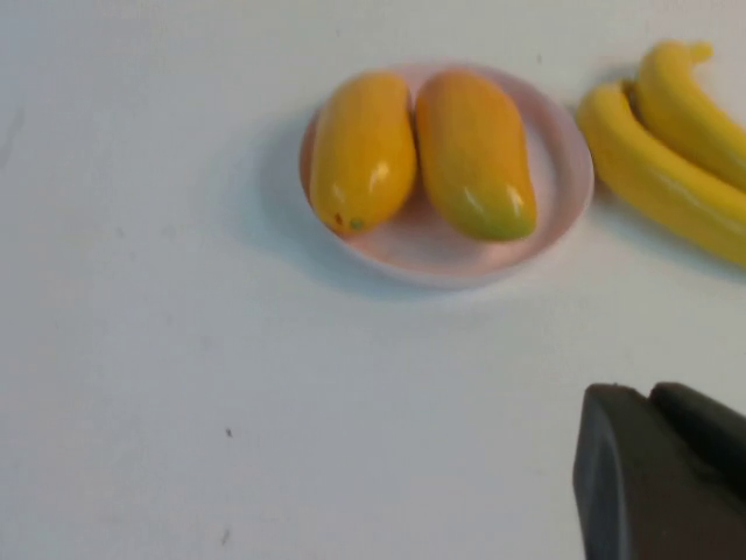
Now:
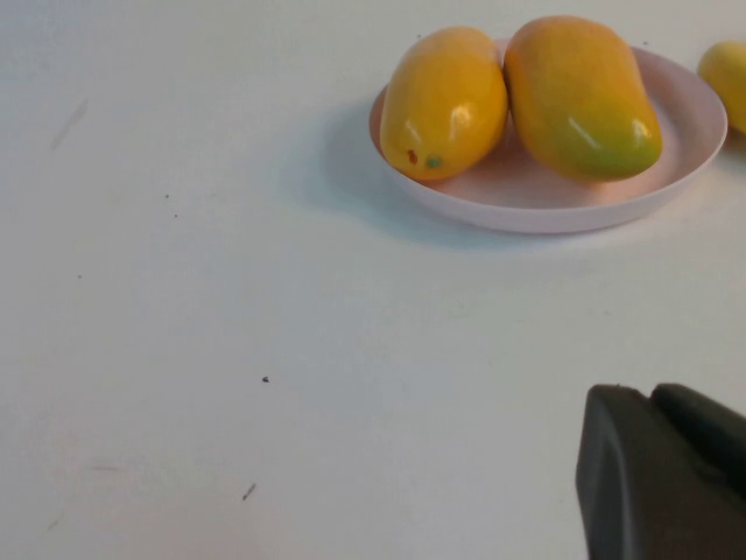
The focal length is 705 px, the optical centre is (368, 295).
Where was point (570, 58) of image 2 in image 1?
[467, 136]
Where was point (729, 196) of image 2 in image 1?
[589, 242]
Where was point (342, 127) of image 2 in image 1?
[273, 152]
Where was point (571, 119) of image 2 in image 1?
[466, 193]
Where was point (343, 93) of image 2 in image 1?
[272, 110]
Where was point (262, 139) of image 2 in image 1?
[201, 164]
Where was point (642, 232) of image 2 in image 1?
[520, 277]
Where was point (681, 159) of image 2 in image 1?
[558, 205]
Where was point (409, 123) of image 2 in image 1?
[335, 188]
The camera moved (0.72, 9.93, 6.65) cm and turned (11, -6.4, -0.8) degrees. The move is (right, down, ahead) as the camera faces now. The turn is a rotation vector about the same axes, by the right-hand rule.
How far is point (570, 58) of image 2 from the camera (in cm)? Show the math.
In image 1: (467, 136)
Lens distortion: small
Corrected for the turn = (467, 136) rotated by (-11, 6.4, 0.8) degrees = (547, 274)
Shift in y = 274 − 58 = 216 px
Pixels from centre = 274 − 295 = -21 px
Depth = (focal length × move down − pixels from centre × move ahead) / shift = (705 × 9.93 − (-21) × 6.65) / 216 = (7000.65 − (-139.65)) / 216 = 7140.3 / 216 = 33.1 cm
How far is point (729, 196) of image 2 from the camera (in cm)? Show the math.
In image 1: (589, 242)
Lens distortion: small
Corrected for the turn = (589, 242) rotated by (-11, 6.4, 0.8) degrees = (680, 382)
Shift in y = 382 − 196 = 186 px
Pixels from centre = 382 − 295 = 87 px
Depth = (focal length × move down − pixels from centre × move ahead) / shift = (705 × 9.93 − 87 × 6.65) / 186 = (7000.65 − 578.55) / 186 = 6422.1 / 186 = 34.5 cm
